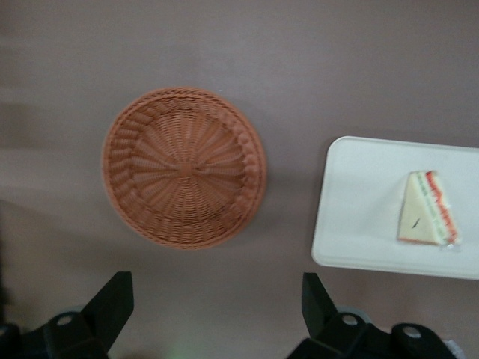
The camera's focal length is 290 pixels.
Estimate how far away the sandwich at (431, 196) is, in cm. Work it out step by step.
True size ~ 14.8 cm
Endpoints: (428, 244), (434, 171)
Size in the image = sqrt((434 - 428)**2 + (244 - 171)**2) = 73 px
Distance = focal length * true size / size in the image = 290 * 14.8 / 73 = 58.8 cm
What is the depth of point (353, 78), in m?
0.520
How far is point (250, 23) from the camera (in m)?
0.504
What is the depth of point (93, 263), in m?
0.619
